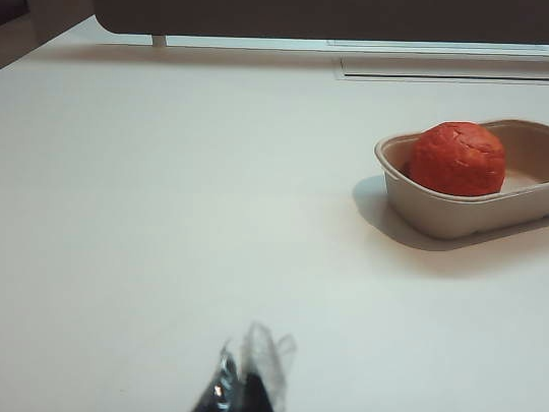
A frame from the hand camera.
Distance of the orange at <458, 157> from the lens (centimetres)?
The orange at <458, 157> sits about 34.6 cm away.

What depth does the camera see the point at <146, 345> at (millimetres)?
The depth is 279 mm.

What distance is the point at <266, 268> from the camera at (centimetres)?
Looks like 33.5 cm.

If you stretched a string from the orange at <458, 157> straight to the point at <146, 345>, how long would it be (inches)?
Around 10.0 in, point to point.

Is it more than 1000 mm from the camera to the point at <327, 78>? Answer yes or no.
No.

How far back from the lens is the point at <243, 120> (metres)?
It's roughly 0.557 m from the lens.

